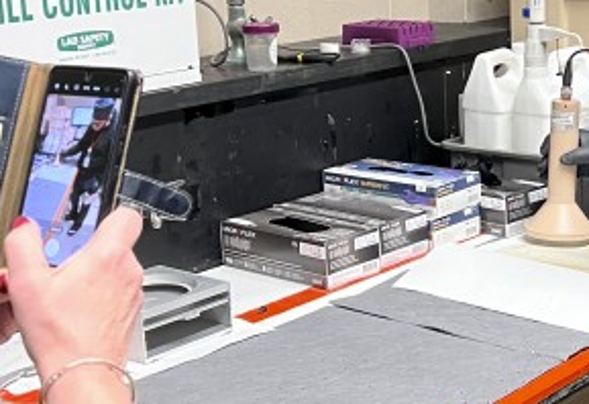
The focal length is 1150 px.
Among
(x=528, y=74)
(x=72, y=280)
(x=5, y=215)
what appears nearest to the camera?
(x=72, y=280)

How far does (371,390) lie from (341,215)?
544 millimetres

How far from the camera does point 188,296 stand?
62.5 inches

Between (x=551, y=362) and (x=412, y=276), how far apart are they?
36 cm

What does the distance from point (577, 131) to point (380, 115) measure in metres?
0.41

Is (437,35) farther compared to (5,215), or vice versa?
(437,35)

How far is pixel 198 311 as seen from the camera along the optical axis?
1594 millimetres

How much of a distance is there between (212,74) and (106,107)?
0.82m

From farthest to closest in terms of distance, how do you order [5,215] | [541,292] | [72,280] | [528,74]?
[528,74] > [541,292] > [5,215] > [72,280]

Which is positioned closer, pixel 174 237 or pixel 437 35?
pixel 174 237

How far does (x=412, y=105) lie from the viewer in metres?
2.23

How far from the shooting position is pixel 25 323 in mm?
980

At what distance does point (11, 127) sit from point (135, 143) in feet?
2.00

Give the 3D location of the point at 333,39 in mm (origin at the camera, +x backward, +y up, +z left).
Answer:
(-2316, 327, -78)

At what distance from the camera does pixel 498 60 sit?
215 centimetres

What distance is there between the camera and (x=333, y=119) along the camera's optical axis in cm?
209

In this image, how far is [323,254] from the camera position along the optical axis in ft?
5.75

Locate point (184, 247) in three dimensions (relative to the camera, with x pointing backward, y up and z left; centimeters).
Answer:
(-188, -7, 17)

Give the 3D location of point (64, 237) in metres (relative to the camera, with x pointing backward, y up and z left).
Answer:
(-1.14, -0.03, 0.22)

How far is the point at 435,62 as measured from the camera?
2.25 metres

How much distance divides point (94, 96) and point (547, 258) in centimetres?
94

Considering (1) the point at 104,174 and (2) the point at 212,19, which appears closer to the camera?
(1) the point at 104,174

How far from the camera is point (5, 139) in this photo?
117 cm
